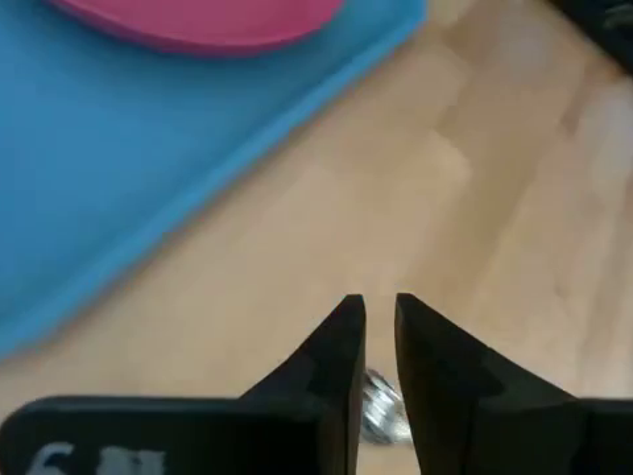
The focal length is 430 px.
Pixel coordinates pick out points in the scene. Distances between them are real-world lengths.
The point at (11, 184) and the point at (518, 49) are 46.5 cm apart.
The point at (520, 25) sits 46.4 cm from the camera.
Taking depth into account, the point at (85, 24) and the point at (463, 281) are 29.9 cm apart.
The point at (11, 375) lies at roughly 19.1 cm from the camera.
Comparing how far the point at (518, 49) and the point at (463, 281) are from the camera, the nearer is the point at (463, 281).
